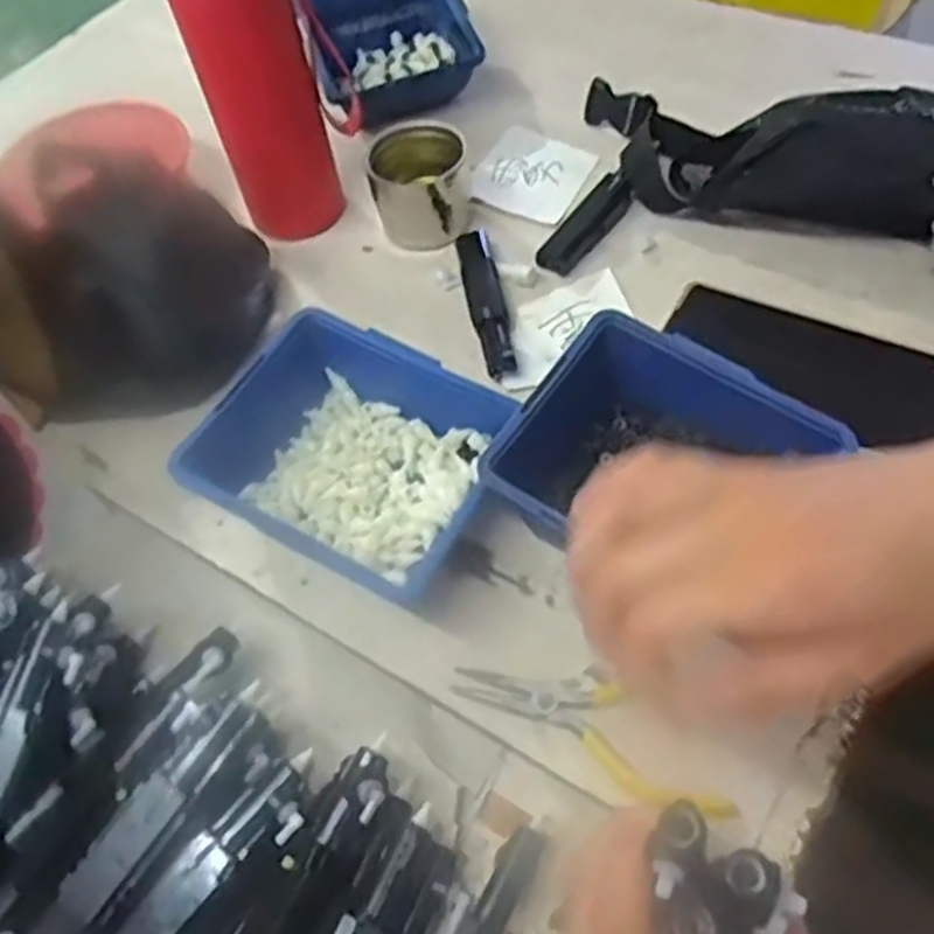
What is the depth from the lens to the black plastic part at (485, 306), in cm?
53.0
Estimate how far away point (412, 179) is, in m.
0.545
